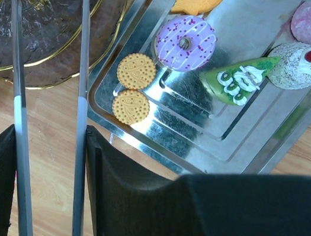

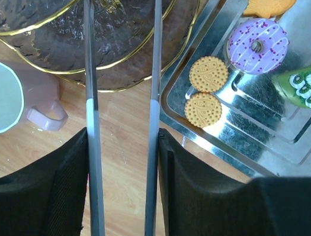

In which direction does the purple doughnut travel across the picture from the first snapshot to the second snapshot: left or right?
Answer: right
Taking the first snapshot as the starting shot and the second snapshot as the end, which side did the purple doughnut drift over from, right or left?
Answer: left
